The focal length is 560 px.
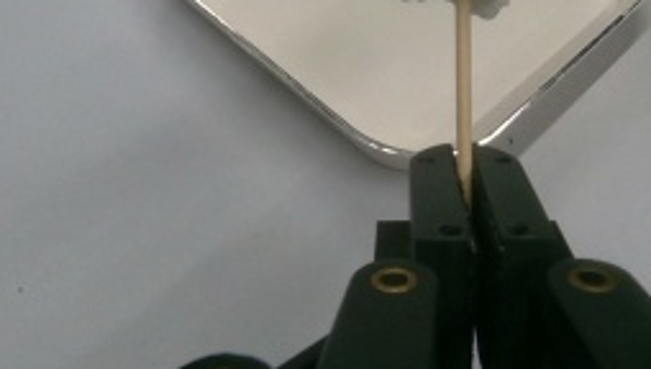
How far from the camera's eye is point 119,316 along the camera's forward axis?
0.15 m

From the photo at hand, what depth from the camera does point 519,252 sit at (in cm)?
7.3

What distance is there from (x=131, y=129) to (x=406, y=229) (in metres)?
0.12

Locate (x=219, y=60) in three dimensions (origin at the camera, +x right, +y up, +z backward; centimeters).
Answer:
(-3.5, 4.2, -19.3)

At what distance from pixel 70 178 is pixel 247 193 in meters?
0.05

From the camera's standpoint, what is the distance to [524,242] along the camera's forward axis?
73 millimetres

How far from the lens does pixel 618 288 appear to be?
64mm

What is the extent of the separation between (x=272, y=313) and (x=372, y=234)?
3.4 cm

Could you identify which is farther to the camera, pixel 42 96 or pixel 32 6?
pixel 32 6

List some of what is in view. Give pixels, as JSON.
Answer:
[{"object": "thin wooden stick", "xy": [465, 83]}]

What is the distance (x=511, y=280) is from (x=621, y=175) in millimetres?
116

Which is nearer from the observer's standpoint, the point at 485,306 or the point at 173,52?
the point at 485,306

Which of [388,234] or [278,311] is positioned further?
[278,311]

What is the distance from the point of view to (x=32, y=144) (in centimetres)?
17.6

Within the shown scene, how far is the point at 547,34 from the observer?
19.6cm

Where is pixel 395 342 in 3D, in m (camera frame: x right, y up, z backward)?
(0.008, -0.017, -0.061)

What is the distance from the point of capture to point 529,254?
73mm

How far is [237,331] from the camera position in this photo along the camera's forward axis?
0.14 m
